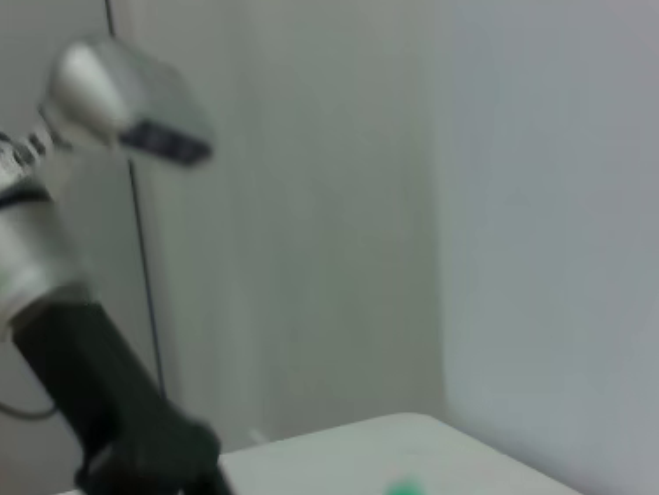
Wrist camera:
The spot at x=172, y=373 is at a depth of one hundred eighty-five centimetres.
The spot at x=526, y=50 and the spot at x=144, y=178 differ in depth, and the closer of them is the spot at x=526, y=50.
The distance between the lens and the spot at x=651, y=492 is sixty-six centimetres.
The depth at the spot at x=493, y=106 is seventy-five centimetres.
